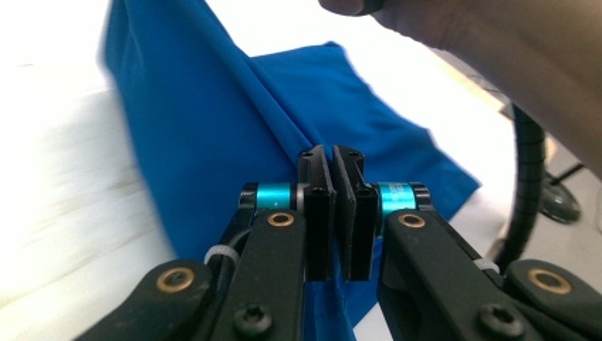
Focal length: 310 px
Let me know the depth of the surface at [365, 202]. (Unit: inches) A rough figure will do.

3in

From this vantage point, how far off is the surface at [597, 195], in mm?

1876mm

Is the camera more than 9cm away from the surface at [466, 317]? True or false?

false

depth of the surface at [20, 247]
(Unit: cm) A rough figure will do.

14cm

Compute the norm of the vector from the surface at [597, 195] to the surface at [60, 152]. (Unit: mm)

2593mm

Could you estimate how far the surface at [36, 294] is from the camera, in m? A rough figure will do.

0.13m

